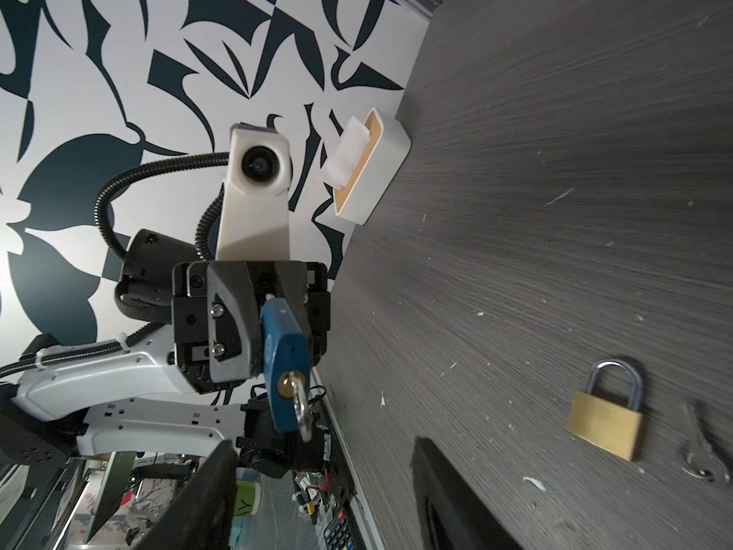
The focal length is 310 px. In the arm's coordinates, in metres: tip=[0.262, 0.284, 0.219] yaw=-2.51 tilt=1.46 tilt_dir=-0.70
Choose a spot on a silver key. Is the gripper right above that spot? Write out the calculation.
Silver key: at (298, 407)
Spot straight below the gripper: (681, 527)
Error right in the picture ≈ -0.009 m
Error up in the picture ≈ 0.016 m
Picture right, in the arm's axes = (cos(yaw), sin(yaw)) = (cos(-2.51), sin(-2.51)) = (-0.807, -0.590)
Picture up, in the arm's axes = (-sin(yaw), cos(yaw)) = (0.590, -0.807)
Move = error right × picture right + error up × picture up = -0.009 × (-0.807, -0.590) + 0.016 × (0.590, -0.807) = (0.017, -0.008) m
New position = tip + move = (0.262, 0.284) + (0.017, -0.008) = (0.279, 0.276) m
Distance to move = √(0.017² + (-0.008)²) = 0.019 m
Lined up (within 0.02 m)? 0.019 < 0.02, so yes
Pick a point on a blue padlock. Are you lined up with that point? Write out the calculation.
Blue padlock: at (284, 362)
Spot straight below the gripper: (681, 527)
Error right in the picture ≈ 0.001 m
Error up in the picture ≈ 0.025 m
Picture right, in the arm's axes = (cos(yaw), sin(yaw)) = (cos(-2.51), sin(-2.51)) = (-0.807, -0.590)
Picture up, in the arm's axes = (-sin(yaw), cos(yaw)) = (0.590, -0.807)
Move = error right × picture right + error up × picture up = 0.001 × (-0.807, -0.590) + 0.025 × (0.590, -0.807) = (0.014, -0.021) m
New position = tip + move = (0.262, 0.284) + (0.014, -0.021) = (0.276, 0.263) m
Distance to move = √(0.014² + (-0.021)²) = 0.025 m
Lined up (within 0.02 m)? 0.025 ≥ 0.02, so no
